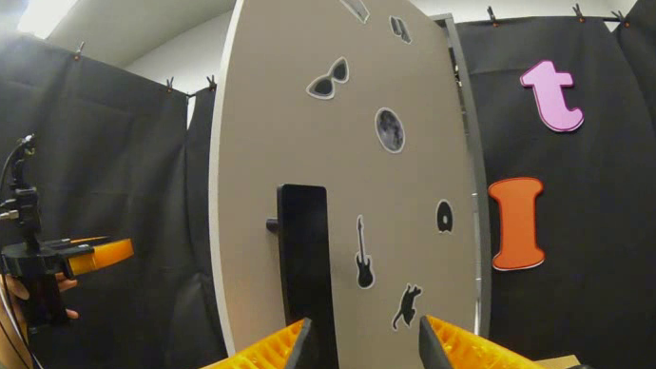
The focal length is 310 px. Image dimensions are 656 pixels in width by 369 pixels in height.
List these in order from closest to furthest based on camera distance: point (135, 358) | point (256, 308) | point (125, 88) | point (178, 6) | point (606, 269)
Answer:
point (256, 308) → point (606, 269) → point (135, 358) → point (125, 88) → point (178, 6)

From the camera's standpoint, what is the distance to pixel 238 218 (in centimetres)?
16.4

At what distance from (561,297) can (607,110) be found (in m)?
0.663

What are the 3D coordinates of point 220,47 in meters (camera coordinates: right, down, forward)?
(-0.862, -1.191, 2.034)

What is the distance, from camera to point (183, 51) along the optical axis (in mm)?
2276

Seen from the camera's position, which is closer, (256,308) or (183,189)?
(256,308)

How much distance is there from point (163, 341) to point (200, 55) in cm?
226.6

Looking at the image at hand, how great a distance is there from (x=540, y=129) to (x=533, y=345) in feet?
2.491

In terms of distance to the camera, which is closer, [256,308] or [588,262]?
[256,308]

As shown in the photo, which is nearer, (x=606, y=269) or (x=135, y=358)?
(x=606, y=269)

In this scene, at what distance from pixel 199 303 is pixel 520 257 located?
4.070 ft

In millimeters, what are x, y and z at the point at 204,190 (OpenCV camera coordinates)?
(-524, 30, 1218)

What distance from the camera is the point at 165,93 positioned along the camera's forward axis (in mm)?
1336

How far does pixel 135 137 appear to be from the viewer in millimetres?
1120

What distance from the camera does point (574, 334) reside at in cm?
57.2

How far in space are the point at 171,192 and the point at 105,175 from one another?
1.074ft

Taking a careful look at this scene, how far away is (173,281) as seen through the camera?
110.7 cm

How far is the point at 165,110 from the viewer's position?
1.312 m

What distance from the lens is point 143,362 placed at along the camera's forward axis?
849 millimetres

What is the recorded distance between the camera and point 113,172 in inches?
38.91

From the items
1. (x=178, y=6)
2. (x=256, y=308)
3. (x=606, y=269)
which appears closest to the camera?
(x=256, y=308)

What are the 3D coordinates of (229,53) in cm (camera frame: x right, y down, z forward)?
(-6.6, -9.6, 17.5)

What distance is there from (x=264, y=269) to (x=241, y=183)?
58 mm
